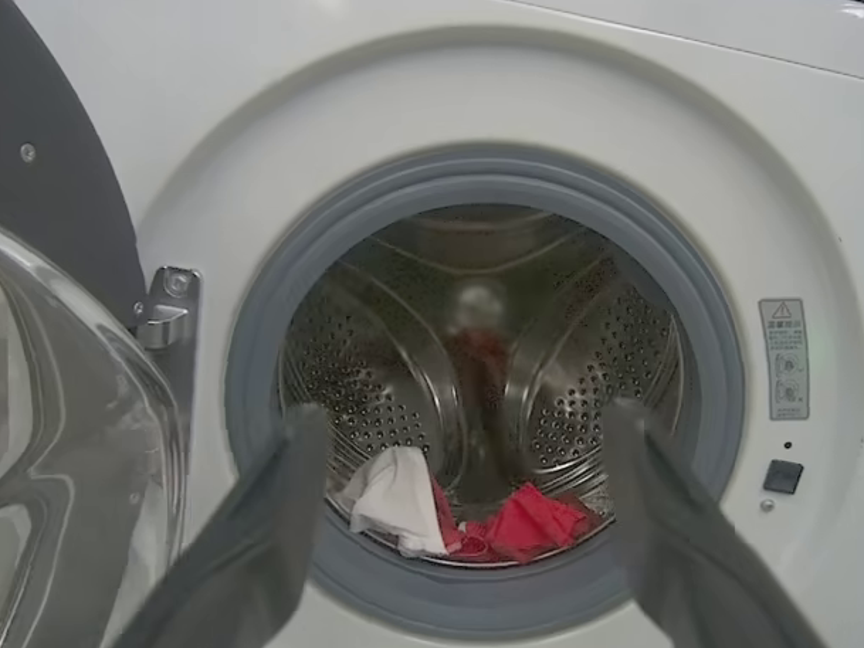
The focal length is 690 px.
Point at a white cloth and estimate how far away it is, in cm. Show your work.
Pixel: (389, 502)
Opposite edges: (350, 515), (432, 498)
Span in pixels = √((432 − 350)² + (515 − 498)²) = 84 px
True span ≈ 6.7 cm
Distance from the camera = focal length × true span / span in pixels = 690 × 6.7 / 84 = 55.0 cm
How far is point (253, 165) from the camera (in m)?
0.413
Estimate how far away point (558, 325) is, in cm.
80.4
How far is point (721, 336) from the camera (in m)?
0.441
